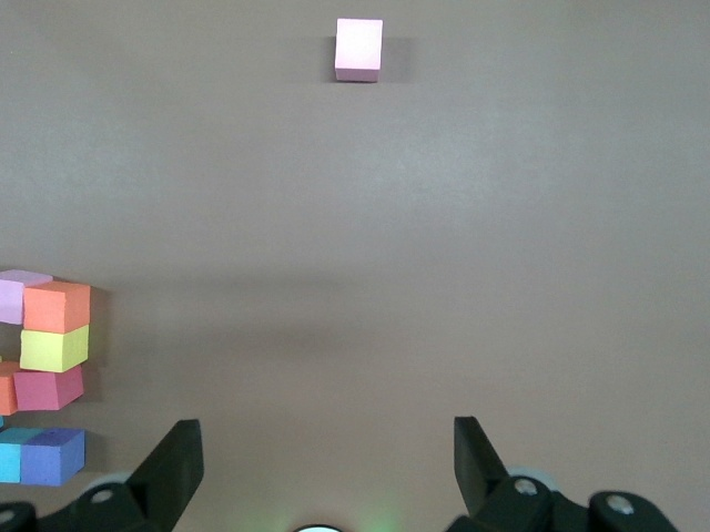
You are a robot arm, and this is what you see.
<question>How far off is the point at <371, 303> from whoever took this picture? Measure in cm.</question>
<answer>That's 66.4 centimetres.</answer>
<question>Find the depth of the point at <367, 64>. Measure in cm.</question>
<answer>About 55.6 centimetres from the camera.</answer>
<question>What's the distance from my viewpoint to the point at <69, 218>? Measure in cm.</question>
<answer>Around 65.4 centimetres.</answer>
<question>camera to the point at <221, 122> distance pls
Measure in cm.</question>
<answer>It's roughly 63.0 centimetres from the lens.</answer>
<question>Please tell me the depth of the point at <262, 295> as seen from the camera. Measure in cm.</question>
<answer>That's 66.5 centimetres.</answer>
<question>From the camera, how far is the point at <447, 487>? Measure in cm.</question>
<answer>I'd estimate 70.4 centimetres.</answer>
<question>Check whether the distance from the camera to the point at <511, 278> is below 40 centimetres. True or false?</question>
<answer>false</answer>
